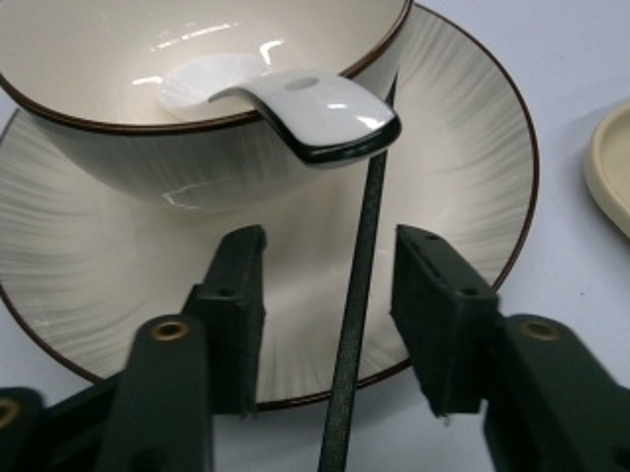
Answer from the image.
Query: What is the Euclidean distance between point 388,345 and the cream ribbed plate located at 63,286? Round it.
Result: approx. 0.10 m
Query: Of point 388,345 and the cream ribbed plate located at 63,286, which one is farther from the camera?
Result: the cream ribbed plate located at 63,286
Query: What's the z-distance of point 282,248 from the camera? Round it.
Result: approx. 0.15 m
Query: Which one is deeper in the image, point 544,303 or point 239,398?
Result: point 544,303
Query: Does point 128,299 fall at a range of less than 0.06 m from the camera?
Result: no
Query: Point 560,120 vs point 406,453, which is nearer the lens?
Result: point 406,453
